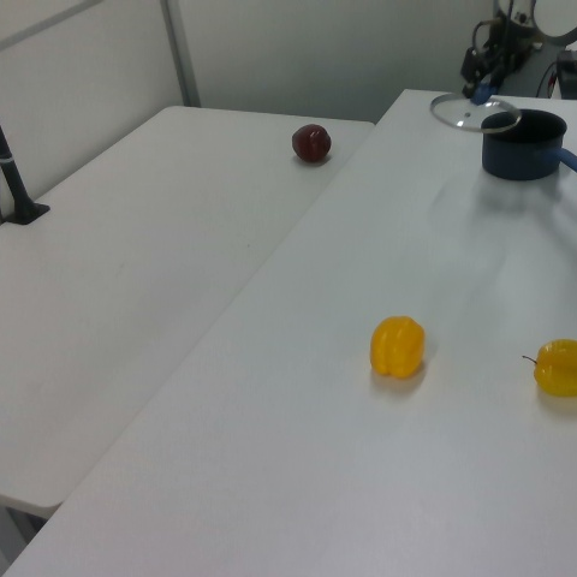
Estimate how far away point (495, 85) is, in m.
1.348
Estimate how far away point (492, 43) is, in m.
1.232
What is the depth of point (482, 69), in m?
1.278
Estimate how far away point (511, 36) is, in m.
1.204
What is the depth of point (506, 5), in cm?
117.1
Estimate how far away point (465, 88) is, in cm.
131.5
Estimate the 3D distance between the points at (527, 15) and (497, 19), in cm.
6.3
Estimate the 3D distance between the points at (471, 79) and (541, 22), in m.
0.237
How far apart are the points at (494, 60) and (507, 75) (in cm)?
7.1
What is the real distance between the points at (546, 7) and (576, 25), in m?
0.049
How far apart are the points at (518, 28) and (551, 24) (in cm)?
16.4
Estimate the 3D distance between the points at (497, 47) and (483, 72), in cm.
5.2
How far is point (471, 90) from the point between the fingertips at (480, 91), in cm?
4.1
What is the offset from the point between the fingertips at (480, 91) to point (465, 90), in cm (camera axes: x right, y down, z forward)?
-3.1, 0.5, -2.8
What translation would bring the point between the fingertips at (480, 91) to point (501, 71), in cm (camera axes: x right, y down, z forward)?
3.6, -3.1, -2.2
